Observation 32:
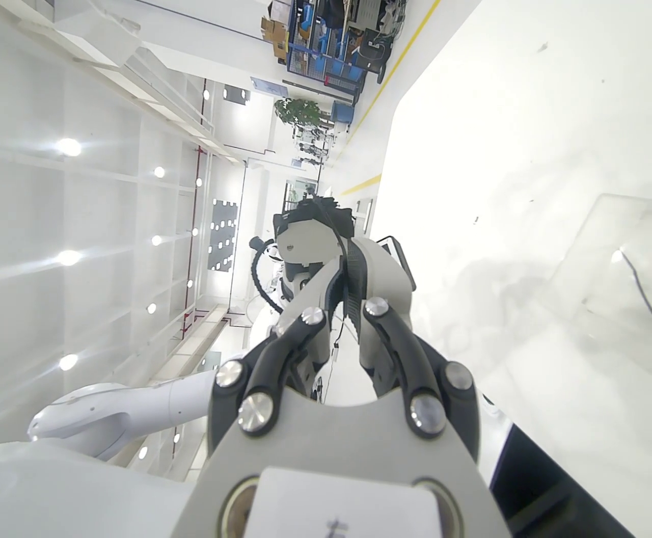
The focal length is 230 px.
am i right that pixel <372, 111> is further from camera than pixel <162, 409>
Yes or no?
yes

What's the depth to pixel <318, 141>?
around 6335 mm

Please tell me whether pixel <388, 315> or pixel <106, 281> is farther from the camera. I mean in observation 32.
pixel <106, 281>

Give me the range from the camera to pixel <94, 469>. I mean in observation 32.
around 312 mm

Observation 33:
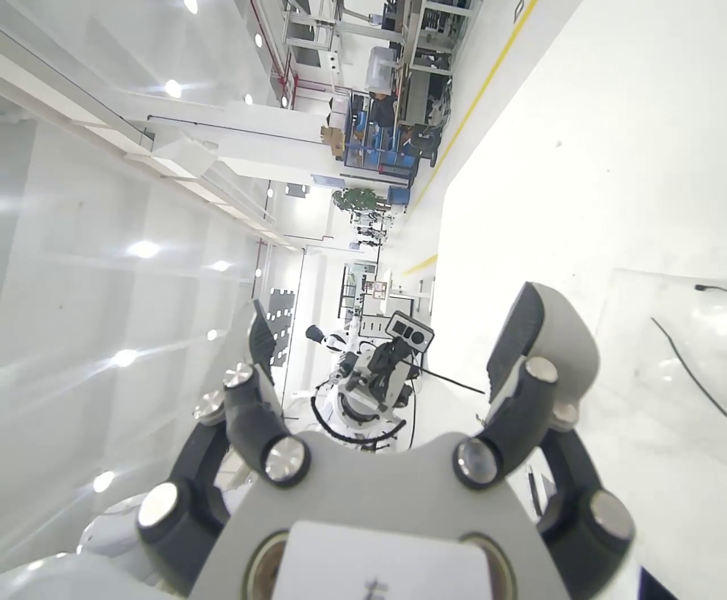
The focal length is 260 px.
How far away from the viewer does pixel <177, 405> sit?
around 5230 mm

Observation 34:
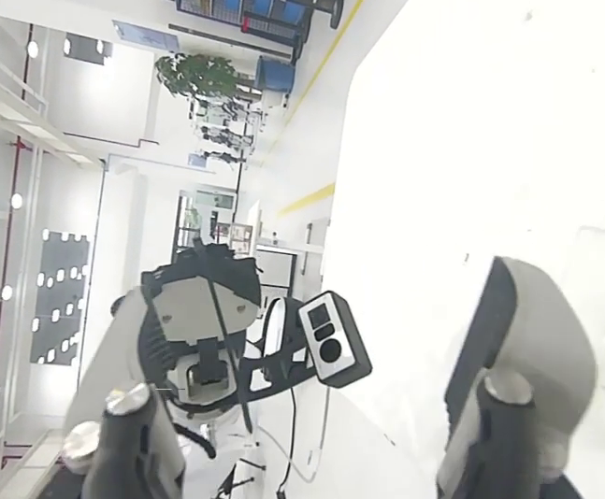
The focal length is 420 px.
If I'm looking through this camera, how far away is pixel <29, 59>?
around 6835 mm

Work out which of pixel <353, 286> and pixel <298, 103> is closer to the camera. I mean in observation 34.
pixel <353, 286>

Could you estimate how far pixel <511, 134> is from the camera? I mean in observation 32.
around 290 mm

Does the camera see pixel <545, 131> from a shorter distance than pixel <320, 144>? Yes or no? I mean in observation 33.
yes

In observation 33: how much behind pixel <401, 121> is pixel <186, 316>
around 1491 mm

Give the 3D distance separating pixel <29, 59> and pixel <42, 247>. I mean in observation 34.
around 2957 mm

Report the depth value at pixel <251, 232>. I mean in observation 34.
around 3045 mm

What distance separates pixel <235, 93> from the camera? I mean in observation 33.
around 5431 mm

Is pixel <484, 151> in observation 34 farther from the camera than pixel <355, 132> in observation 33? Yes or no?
no

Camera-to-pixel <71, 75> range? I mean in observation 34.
around 6927 mm

